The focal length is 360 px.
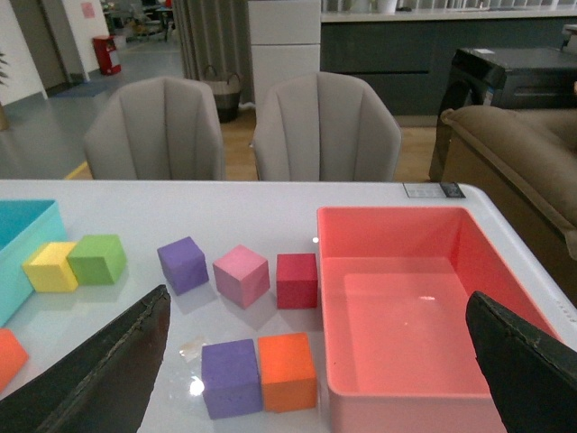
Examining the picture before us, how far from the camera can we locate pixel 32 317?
558 millimetres

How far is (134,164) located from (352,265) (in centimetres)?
75.2

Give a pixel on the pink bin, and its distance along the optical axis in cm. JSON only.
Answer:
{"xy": [410, 316], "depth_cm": 54.5}

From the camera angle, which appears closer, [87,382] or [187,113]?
[87,382]

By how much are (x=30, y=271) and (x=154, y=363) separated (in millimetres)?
606

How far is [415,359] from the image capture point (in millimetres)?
485

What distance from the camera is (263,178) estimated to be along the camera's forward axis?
0.985 meters

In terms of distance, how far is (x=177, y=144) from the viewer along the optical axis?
3.392 feet

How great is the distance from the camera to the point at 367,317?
1.788 ft

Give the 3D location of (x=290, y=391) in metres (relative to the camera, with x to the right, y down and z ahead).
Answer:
(0.002, 0.191, 0.402)

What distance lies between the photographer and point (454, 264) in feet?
2.043

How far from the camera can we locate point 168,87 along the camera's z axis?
102.4 centimetres

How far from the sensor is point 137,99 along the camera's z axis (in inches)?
40.22

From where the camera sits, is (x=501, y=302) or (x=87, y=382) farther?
(x=501, y=302)

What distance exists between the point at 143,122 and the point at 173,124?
8.7cm

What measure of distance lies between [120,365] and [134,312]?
0.014m

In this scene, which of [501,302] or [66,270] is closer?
[501,302]

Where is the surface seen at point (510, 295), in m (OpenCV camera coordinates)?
(0.294, 0.099, 0.472)
